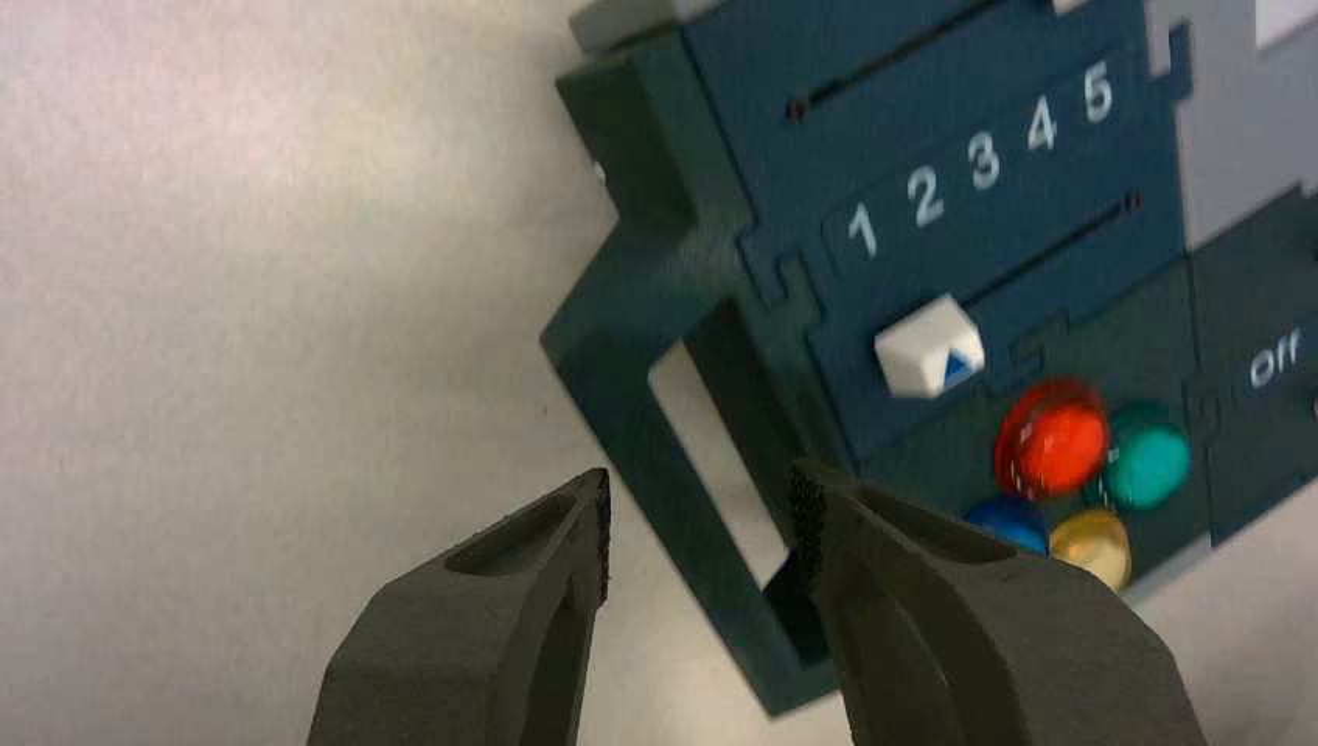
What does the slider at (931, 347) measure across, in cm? From the image, the width of the slider at (931, 347) is estimated at 2.1 centimetres.
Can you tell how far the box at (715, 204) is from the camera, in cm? The box at (715, 204) is at a depth of 12.4 centimetres.
